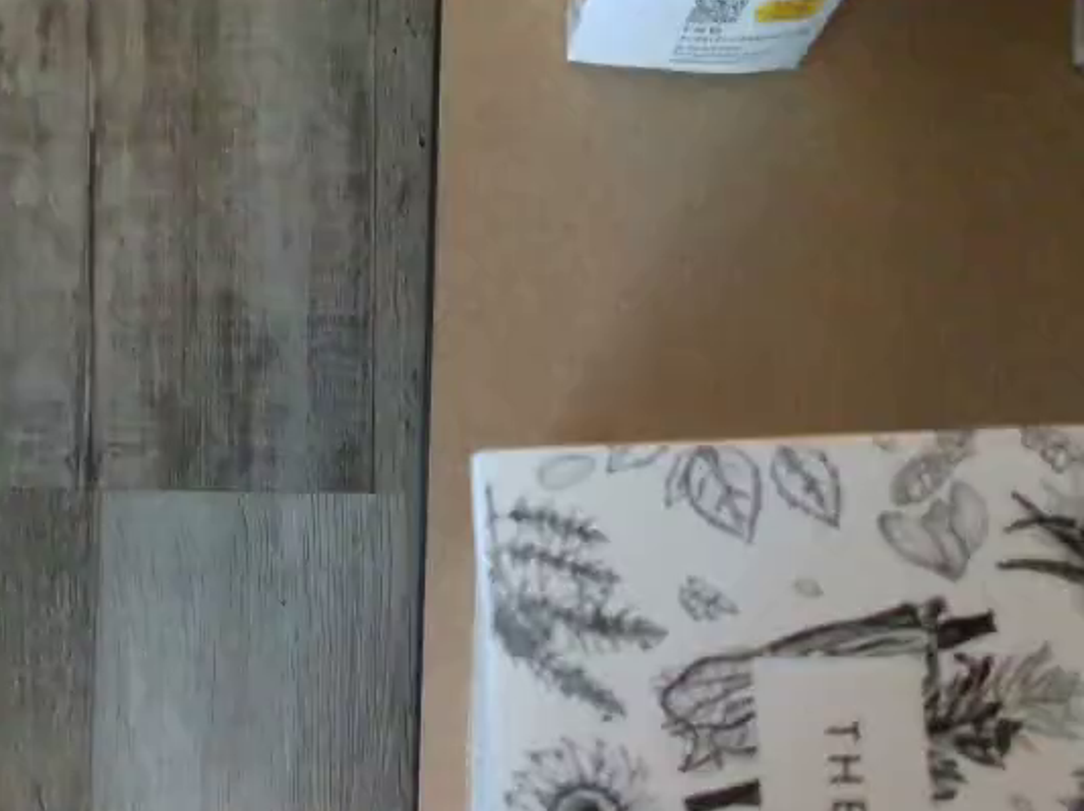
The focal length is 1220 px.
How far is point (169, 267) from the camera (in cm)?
37.8
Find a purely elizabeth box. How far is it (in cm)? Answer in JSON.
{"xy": [706, 31], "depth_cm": 28.3}
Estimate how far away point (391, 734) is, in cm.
36.7
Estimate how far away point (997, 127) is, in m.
0.308
